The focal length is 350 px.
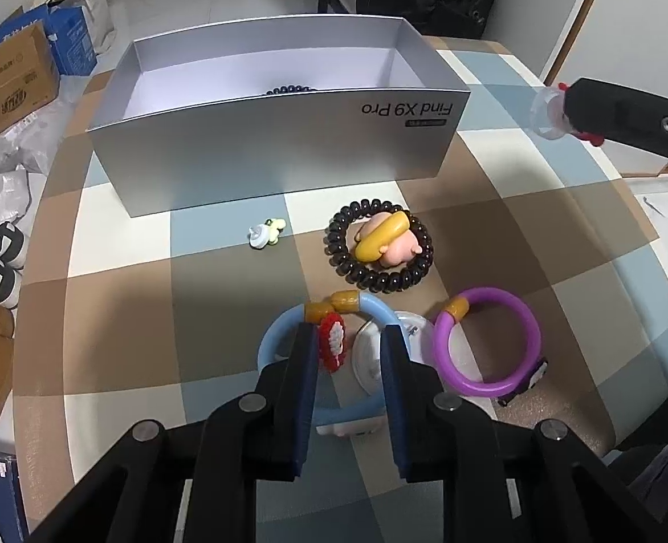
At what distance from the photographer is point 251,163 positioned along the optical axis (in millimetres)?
158

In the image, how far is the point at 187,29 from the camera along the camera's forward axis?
162mm

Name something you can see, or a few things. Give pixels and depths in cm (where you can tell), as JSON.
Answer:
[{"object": "small white-green charm", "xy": [265, 232], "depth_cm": 16.1}, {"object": "red clip", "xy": [332, 339], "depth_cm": 13.3}, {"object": "blue ring", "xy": [285, 335]}, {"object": "table", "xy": [131, 329], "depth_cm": 14.0}, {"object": "silver open box", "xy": [257, 141], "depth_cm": 14.7}, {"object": "purple ring", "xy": [488, 342]}]

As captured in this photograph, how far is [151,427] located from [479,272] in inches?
6.16

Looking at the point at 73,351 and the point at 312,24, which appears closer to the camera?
the point at 73,351

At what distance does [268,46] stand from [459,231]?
164 mm

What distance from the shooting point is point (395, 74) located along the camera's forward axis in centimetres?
21.3

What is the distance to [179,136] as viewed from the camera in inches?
5.23

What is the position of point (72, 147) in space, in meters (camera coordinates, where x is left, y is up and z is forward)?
(0.190, 0.085, 0.190)

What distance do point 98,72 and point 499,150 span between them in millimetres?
1364

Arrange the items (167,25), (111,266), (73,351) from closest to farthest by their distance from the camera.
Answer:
(73,351) → (111,266) → (167,25)

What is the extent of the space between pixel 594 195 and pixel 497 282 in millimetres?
128

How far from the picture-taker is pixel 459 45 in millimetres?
292

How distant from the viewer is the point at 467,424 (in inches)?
2.63

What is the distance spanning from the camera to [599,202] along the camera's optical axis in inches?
7.87

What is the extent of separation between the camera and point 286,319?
138mm

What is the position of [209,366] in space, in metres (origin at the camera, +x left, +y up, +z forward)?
(0.052, -0.040, 0.137)

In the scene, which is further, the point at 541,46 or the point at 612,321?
the point at 541,46
